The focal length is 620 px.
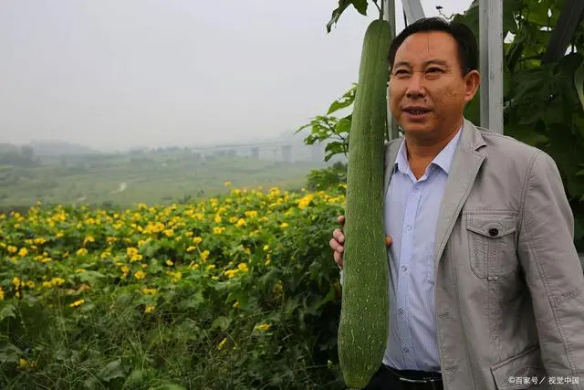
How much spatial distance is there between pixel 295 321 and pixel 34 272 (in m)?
2.46

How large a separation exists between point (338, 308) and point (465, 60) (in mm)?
1556

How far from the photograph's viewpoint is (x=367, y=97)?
1563 millimetres

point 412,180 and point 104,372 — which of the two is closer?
point 412,180

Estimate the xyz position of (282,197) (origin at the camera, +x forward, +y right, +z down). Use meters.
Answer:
(6.20, -0.10, 0.03)

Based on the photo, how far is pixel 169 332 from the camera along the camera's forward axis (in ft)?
10.1

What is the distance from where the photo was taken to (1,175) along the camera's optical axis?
5078 millimetres

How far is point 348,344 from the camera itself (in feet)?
4.46

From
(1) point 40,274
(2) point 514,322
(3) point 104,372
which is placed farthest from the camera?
(1) point 40,274

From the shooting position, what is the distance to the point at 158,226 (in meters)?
5.37

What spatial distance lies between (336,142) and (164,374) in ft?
3.94

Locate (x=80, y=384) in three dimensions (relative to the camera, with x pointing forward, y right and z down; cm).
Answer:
(246, -84, 75)

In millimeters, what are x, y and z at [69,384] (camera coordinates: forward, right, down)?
(2441, -871, 744)

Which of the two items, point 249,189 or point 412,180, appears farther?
point 249,189

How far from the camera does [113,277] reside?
4406 millimetres

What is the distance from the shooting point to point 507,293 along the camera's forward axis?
124 cm

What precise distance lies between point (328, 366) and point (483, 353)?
1.53m

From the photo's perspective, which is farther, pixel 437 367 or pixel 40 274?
pixel 40 274

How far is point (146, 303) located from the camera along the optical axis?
11.6 feet

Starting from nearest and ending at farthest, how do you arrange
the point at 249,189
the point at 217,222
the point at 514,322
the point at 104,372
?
the point at 514,322 → the point at 104,372 → the point at 217,222 → the point at 249,189

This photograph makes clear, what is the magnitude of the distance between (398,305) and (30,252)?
14.9 ft

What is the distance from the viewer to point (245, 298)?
9.78ft

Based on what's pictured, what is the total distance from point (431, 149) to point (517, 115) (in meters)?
0.69
